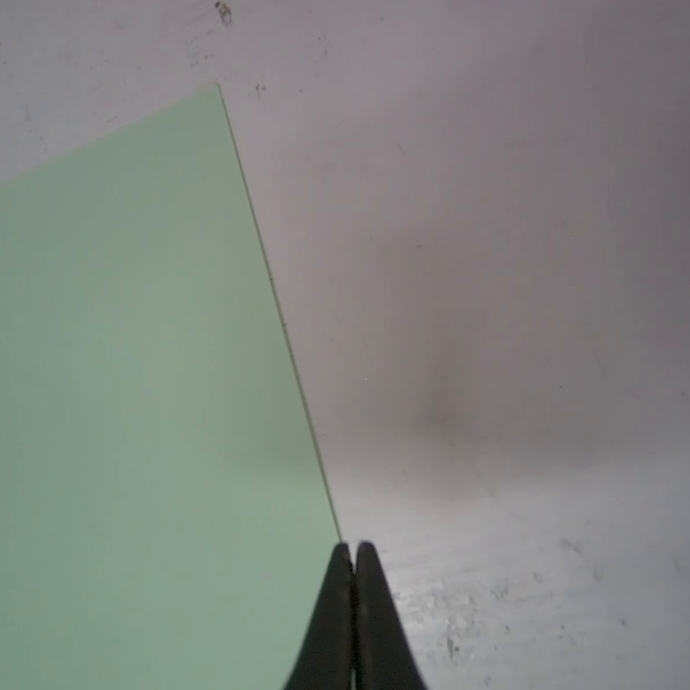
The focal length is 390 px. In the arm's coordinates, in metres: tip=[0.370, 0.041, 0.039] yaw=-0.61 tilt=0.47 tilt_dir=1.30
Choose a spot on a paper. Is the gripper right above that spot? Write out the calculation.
Paper: pixel (49, 351)
Spot straight below the gripper: (367, 501)
Offset right in the image ~ -0.124 m
Offset up in the image ~ 0.045 m
Image right, in the arm's axes = (cos(yaw), sin(yaw)) = (cos(-0.61), sin(-0.61)) = (0.820, -0.573)
Image up, in the arm's axes = (-sin(yaw), cos(yaw)) = (0.573, 0.820)
Move = offset right * image right + offset up * image up = -0.124 * (0.820, -0.573) + 0.045 * (0.573, 0.820) = (-0.076, 0.108) m
Target = tip + move = (0.370, 0.041) + (-0.076, 0.108) = (0.294, 0.149) m
Length of the move = sqrt((-0.076)**2 + 0.108**2) = 0.132 m
Lined up (within 0.02 m)? 0.132 >= 0.02, so no
